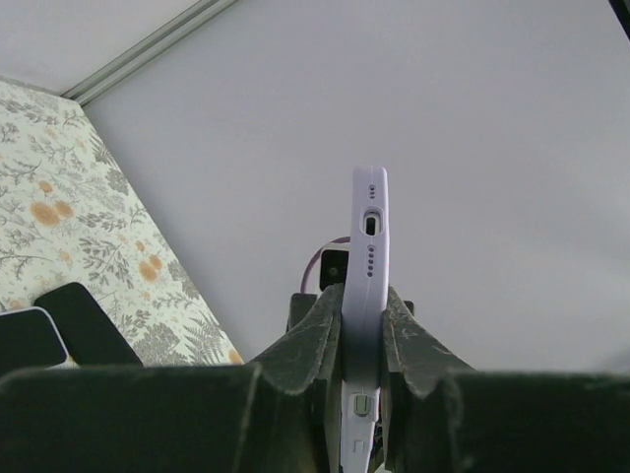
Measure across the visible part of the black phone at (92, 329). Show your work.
Real size ≈ 6.8 cm
Opposite edges: (67, 348), (109, 317)
Apparent size = √((109 - 67)² + (348 - 317)²) = 52 px
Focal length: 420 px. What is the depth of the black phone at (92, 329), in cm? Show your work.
Distance = focal length × real size / apparent size = 420 × 6.8 / 52 = 54.9 cm
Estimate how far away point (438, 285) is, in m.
0.847
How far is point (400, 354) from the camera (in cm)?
8.5
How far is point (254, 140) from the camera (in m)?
0.829
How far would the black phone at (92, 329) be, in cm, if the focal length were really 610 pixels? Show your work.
Distance = focal length × real size / apparent size = 610 × 6.8 / 52 = 79.8 cm
